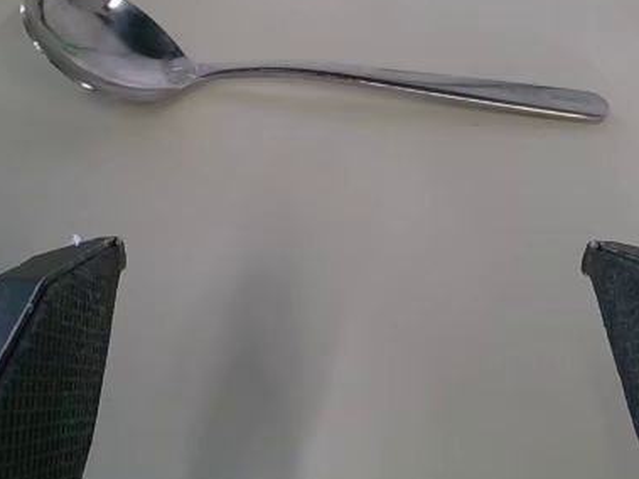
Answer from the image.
Q: How far is it from the spot at pixel (81, 59) over to the spoon @ (123, 58)?
A: 1.2 cm.
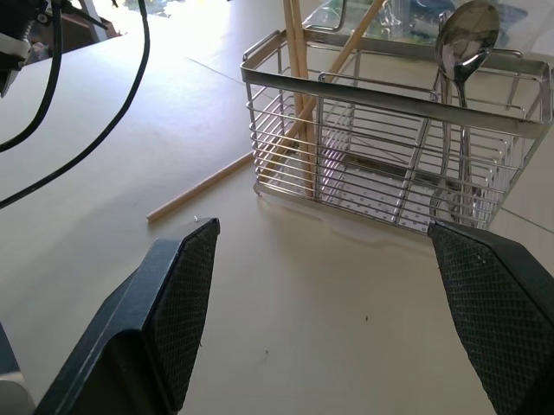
Q: How far is it from the metal spoon @ (462, 39) over to the spot at pixel (146, 125)?
(A) 16.9 cm
(B) 38.4 cm
(C) 25.5 cm
A: B
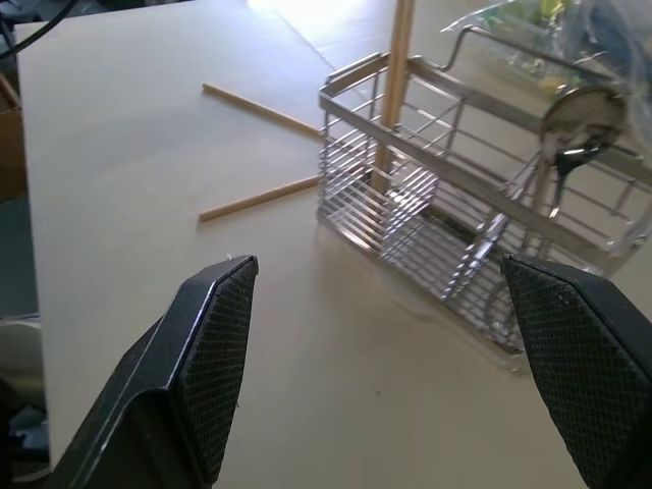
Q: How far is it from the spot at pixel (544, 148) over to the metal spoon @ (572, 127)?
A: 1.7 cm.
